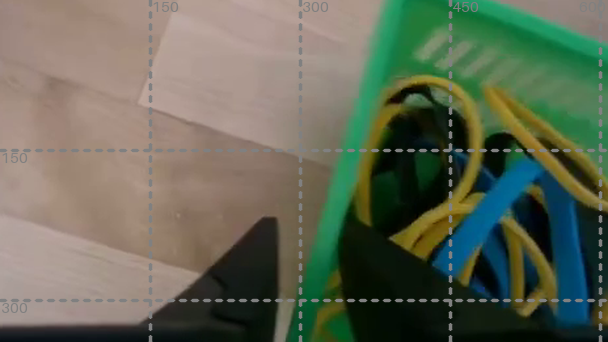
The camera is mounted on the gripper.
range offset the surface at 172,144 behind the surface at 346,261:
4.4 cm
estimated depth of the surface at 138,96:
14.2 cm
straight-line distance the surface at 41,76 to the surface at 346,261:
11.8 cm
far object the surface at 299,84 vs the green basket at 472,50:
the surface at 299,84
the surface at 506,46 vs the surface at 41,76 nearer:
the surface at 506,46
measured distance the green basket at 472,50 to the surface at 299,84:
5.9 cm
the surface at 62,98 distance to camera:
13.7 cm
